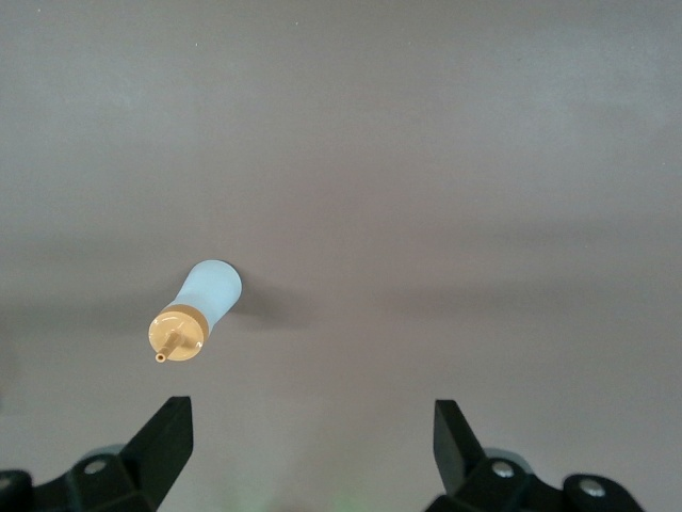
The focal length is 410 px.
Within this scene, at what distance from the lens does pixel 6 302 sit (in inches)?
21.65

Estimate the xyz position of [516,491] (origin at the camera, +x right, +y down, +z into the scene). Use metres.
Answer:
(0.041, 0.055, 0.097)

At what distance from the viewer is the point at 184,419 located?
0.145 meters

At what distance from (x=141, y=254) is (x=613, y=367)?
26.42 inches

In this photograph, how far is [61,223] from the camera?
1.719ft

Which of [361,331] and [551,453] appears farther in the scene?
[551,453]

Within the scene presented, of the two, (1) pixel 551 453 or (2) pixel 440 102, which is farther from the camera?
(1) pixel 551 453

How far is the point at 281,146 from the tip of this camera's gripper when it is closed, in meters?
0.395

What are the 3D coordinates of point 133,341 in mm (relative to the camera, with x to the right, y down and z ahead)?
(-290, 116, 566)

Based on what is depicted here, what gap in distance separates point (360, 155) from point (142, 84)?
0.270 metres

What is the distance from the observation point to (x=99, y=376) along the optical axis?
579mm

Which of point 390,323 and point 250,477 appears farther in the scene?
point 250,477

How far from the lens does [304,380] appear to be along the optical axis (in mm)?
584

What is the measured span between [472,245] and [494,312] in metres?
0.100

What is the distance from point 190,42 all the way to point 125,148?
0.489 ft

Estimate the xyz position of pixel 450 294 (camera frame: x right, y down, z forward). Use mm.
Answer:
(143, 50, 553)

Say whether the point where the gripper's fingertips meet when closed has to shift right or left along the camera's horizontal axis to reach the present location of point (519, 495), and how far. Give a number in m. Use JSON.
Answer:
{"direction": "right", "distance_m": 0.052}

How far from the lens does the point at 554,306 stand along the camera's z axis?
0.559 m

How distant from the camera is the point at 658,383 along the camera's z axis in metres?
0.592

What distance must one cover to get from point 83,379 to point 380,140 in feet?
1.728

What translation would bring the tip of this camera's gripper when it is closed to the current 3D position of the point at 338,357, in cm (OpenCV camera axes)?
(0.3, 8.0, 41.1)

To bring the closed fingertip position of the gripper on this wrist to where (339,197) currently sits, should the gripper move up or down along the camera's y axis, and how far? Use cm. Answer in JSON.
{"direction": "up", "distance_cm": 13.5}

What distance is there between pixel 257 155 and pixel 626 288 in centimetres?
51.8

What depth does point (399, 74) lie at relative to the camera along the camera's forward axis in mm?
481

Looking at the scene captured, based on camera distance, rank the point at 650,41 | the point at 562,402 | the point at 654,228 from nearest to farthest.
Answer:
1. the point at 650,41
2. the point at 654,228
3. the point at 562,402

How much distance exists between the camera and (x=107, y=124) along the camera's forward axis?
19.37 inches

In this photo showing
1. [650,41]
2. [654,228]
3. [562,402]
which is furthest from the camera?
[562,402]
